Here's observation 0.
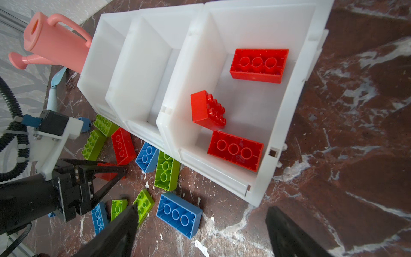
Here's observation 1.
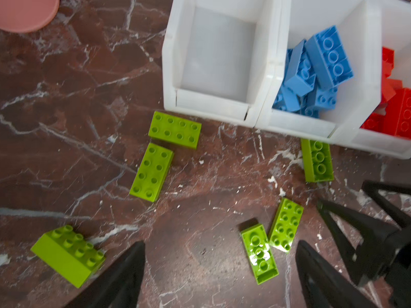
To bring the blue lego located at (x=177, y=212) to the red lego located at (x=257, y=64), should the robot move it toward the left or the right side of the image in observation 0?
right

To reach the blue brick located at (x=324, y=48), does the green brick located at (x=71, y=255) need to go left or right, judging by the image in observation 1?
right

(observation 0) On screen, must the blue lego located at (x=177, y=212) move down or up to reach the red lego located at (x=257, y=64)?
up

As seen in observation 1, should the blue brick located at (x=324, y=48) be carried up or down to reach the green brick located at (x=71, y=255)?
down

